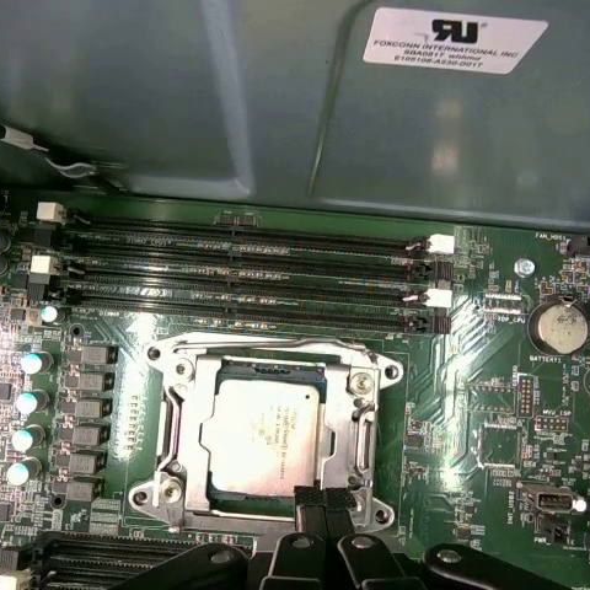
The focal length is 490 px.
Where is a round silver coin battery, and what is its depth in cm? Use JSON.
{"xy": [561, 326], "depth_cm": 19.0}
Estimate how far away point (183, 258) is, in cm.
19.4
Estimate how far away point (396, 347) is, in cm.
19.4
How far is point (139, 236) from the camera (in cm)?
19.4
